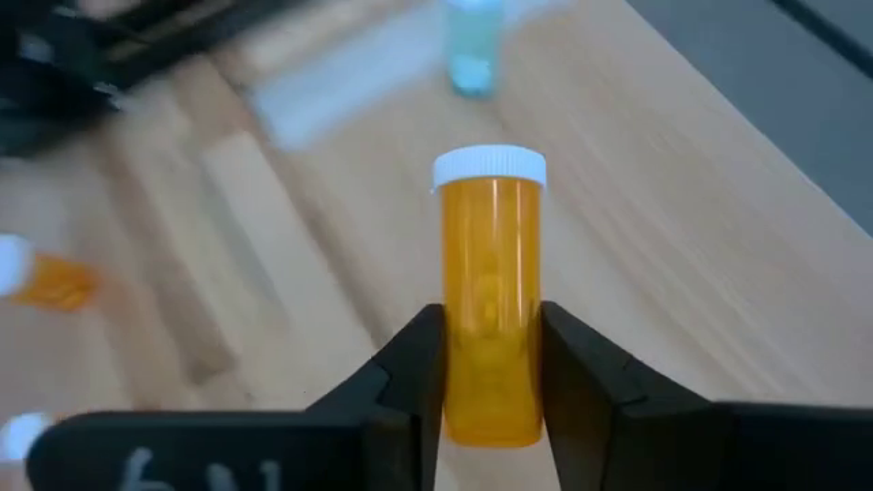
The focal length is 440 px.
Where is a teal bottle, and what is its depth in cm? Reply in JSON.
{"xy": [474, 29], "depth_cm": 18.3}
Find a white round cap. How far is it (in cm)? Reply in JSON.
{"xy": [17, 250], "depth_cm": 29.2}
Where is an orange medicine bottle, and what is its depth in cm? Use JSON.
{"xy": [489, 176], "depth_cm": 9.4}
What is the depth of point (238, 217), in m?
0.37
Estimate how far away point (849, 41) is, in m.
1.39
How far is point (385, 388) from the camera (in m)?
0.07
